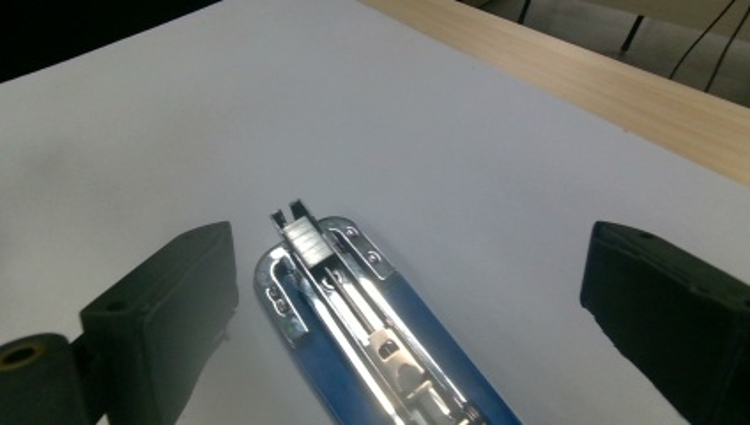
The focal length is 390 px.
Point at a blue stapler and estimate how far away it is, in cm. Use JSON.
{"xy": [391, 374], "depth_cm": 12.5}
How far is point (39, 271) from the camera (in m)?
0.206
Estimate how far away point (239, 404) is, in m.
0.152
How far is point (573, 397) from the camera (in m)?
0.141
